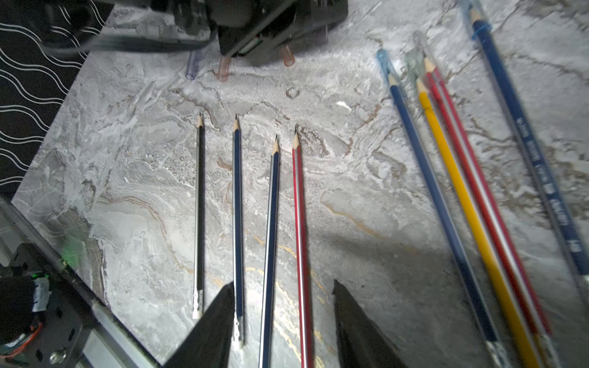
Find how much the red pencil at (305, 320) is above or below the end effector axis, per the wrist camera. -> 5.3cm down
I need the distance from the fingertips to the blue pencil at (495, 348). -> 10.9cm
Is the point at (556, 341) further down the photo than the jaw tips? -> yes
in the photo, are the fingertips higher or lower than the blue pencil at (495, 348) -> higher
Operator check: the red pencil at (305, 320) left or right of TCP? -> right
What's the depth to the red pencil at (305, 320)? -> 13.9cm
